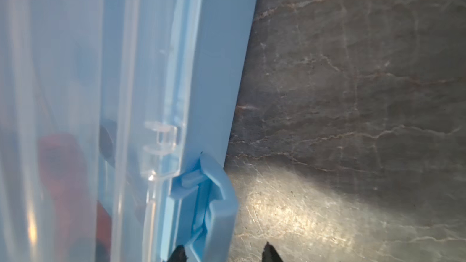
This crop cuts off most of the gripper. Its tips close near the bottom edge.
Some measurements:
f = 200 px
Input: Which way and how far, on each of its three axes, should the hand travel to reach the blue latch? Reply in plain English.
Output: Approximately 15 millimetres to the left, 4 millimetres up and 12 millimetres forward.
